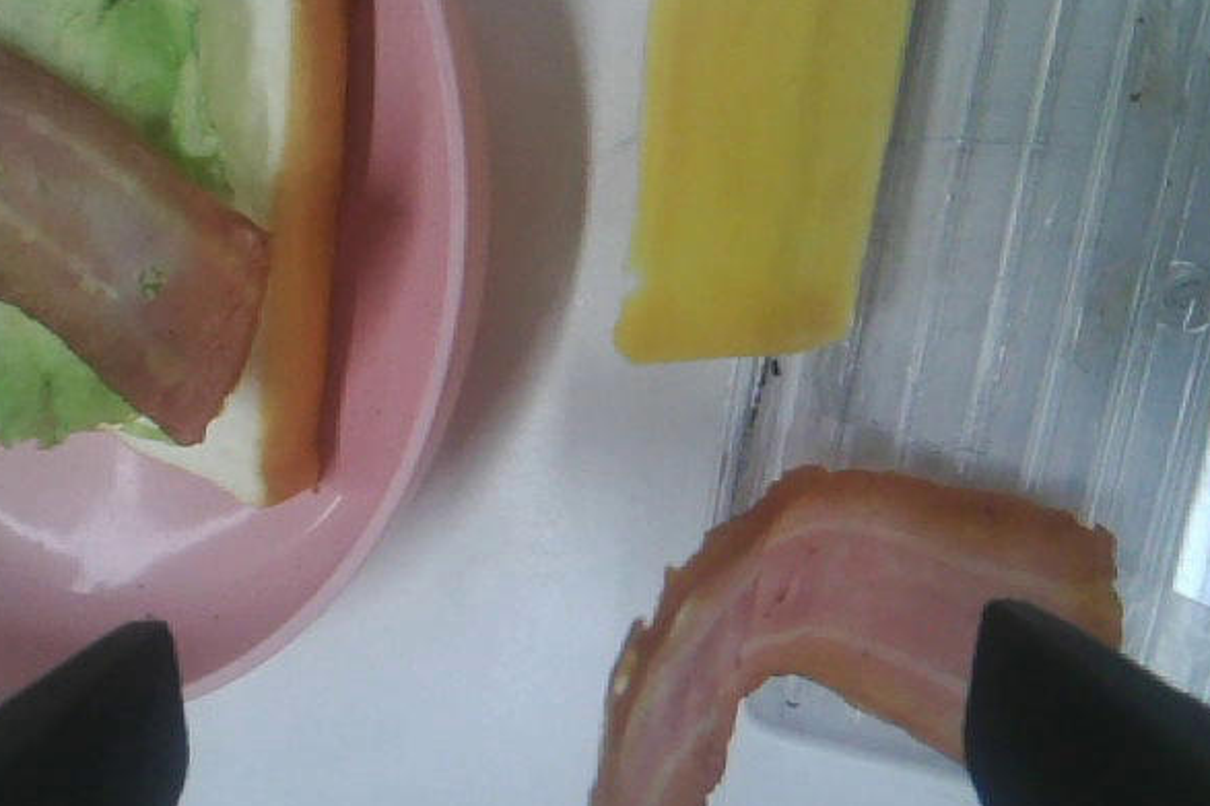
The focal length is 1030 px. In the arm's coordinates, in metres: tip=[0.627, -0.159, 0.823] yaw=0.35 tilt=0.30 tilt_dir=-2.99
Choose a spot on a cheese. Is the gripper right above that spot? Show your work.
Cheese: pixel (774, 54)
Going straight down, the gripper lands at: (686, 455)
Offset right in the image ≈ 0.016 m
Offset up in the image ≈ 0.071 m
Image right, in the arm's axes = (cos(yaw), sin(yaw)) = (cos(0.35), sin(0.35)) = (0.939, 0.343)
Image up, in the arm's axes = (-sin(yaw), cos(yaw)) = (-0.343, 0.939)
Move = offset right × image right + offset up × image up = 0.016 × (0.939, 0.343) + 0.071 × (-0.343, 0.939) = (-0.009, 0.072) m
Target = tip + move = (0.627, -0.159) + (-0.009, 0.072) = (0.618, -0.087) m
Length of the move = √((-0.009)² + 0.072²) = 0.073 m
Lined up (within 0.02 m)? 0.073 ≥ 0.02, so no
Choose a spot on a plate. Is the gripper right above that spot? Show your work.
Plate: pixel (36, 549)
Going straight down, the gripper lands at: (686, 455)
Offset right in the image ≈ -0.143 m
Offset up in the image ≈ -0.034 m
Image right, in the arm's axes = (cos(yaw), sin(yaw)) = (cos(0.35), sin(0.35)) = (0.939, 0.343)
Image up, in the arm's axes = (-sin(yaw), cos(yaw)) = (-0.343, 0.939)
Move = offset right × image right + offset up × image up = -0.143 × (0.939, 0.343) + (-0.034) × (-0.343, 0.939) = (-0.123, -0.081) m
Target = tip + move = (0.627, -0.159) + (-0.123, -0.081) = (0.504, -0.240) m
Length of the move = √((-0.123)² + (-0.081)²) = 0.147 m
Lined up (within 0.02 m)? 0.147 ≥ 0.02, so no
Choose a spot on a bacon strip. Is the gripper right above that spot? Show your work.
Bacon strip: pixel (856, 580)
Going straight down, the gripper lands at: (686, 455)
Offset right in the image ≈ 0.033 m
Offset up in the image ≈ -0.011 m
Image right, in the arm's axes = (cos(yaw), sin(yaw)) = (cos(0.35), sin(0.35)) = (0.939, 0.343)
Image up, in the arm's axes = (-sin(yaw), cos(yaw)) = (-0.343, 0.939)
Move = offset right × image right + offset up × image up = 0.033 × (0.939, 0.343) + (-0.011) × (-0.343, 0.939) = (0.035, 0.001) m
Target = tip + move = (0.627, -0.159) + (0.035, 0.001) = (0.662, -0.158) m
Length of the move = √(0.035² + 0.001²) = 0.035 m
Lined up (within 0.02 m)? 0.035 ≥ 0.02, so no
